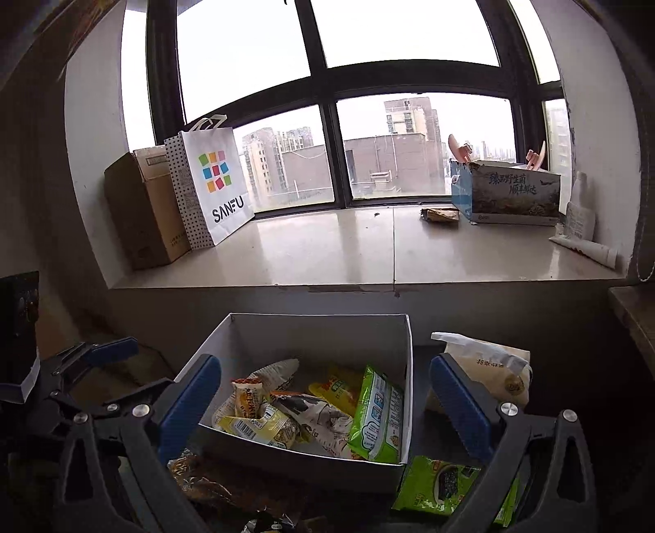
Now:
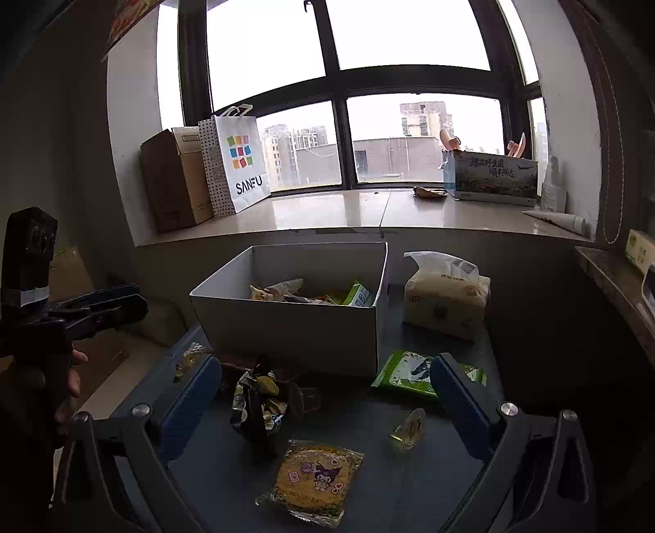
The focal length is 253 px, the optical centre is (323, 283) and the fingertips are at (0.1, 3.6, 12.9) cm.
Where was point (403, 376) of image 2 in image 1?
[429, 495]
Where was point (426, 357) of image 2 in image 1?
[456, 467]
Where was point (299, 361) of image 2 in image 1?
[303, 481]
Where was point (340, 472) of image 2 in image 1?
out of view
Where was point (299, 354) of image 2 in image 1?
[305, 479]
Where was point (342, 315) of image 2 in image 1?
[361, 467]
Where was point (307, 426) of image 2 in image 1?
out of view
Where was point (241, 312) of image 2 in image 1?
[234, 445]
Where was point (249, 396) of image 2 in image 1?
out of view
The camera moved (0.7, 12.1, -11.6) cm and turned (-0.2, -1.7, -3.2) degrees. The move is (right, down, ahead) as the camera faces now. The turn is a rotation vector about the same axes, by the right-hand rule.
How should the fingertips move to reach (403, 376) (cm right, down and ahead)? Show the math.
In image 1: (429, 495)
Lens distortion: too large to triangulate
Depth by eye ≈ 30.2 cm
Right of the camera ≈ 10.5 cm
Down from the camera ≈ 12.1 cm
From the fingertips = (right, down, depth) − fingertips = (10.5, 12.1, 30.2) − (0.1, 3.6, 12.9) = (10.4, 8.5, 17.3) cm
If I closed now, would that point be between the fingertips? no
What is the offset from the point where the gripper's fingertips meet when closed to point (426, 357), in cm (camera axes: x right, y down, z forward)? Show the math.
In image 1: (456, 467)
Lens distortion: too large to triangulate
Depth by eye ≈ 31.9 cm
Right of the camera ≈ 14.4 cm
Down from the camera ≈ 10.2 cm
From the fingertips = (right, down, depth) − fingertips = (14.4, 10.2, 31.9) − (0.1, 3.6, 12.9) = (14.3, 6.6, 19.0) cm
If I closed now, would that point be between the fingertips? no
